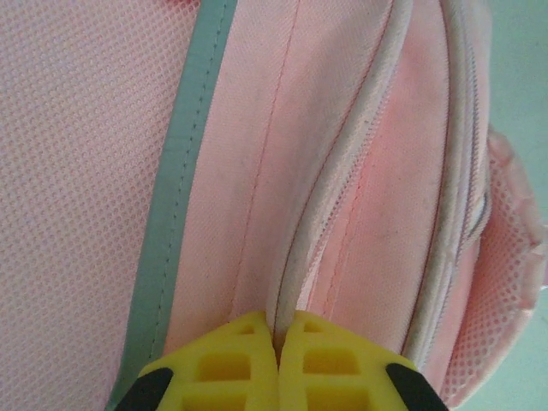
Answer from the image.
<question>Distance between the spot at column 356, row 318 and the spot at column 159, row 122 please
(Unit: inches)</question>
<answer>roughly 3.2 inches</answer>
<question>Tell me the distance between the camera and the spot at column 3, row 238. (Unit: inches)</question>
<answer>roughly 3.4 inches</answer>
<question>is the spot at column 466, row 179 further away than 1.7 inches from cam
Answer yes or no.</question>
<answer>yes</answer>
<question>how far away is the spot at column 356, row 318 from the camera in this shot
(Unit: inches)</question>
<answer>roughly 3.9 inches</answer>
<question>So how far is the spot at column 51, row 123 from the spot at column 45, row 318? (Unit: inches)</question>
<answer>roughly 2.0 inches</answer>
